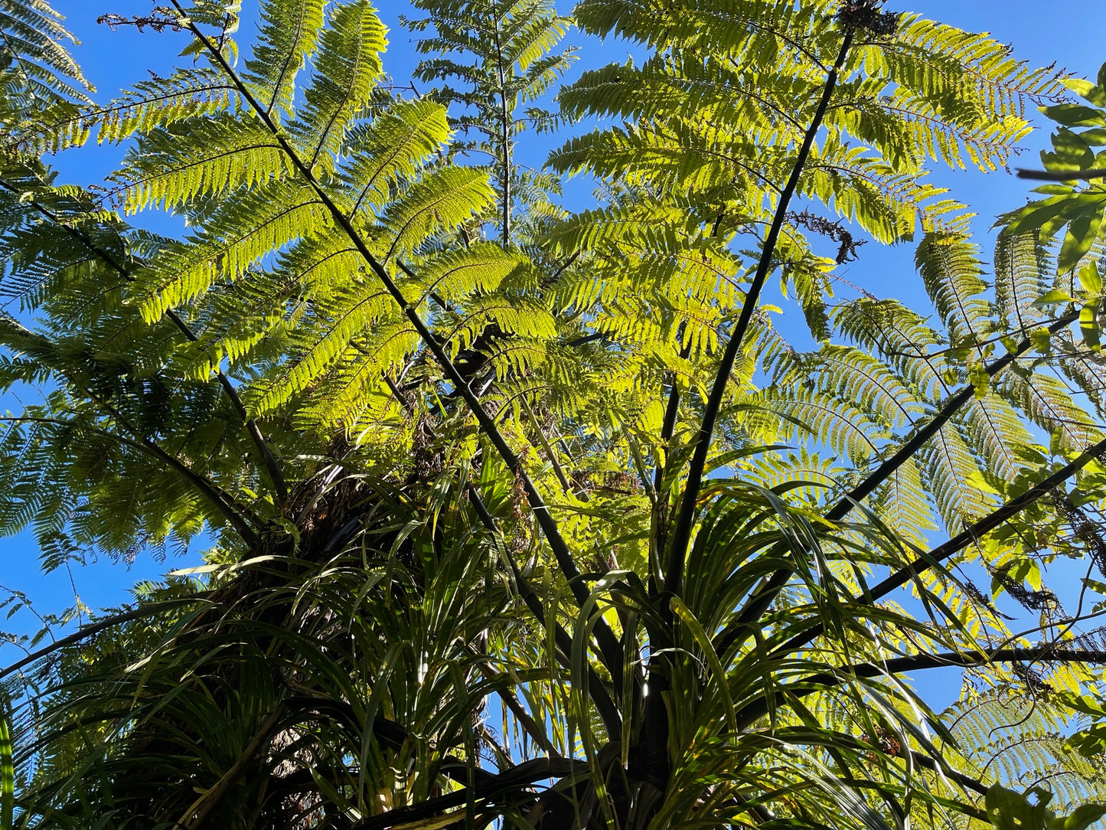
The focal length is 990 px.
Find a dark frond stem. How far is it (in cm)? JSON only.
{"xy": [740, 332], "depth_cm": 287.2}
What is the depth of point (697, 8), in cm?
335.0
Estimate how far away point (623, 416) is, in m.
3.75
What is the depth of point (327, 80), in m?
3.52
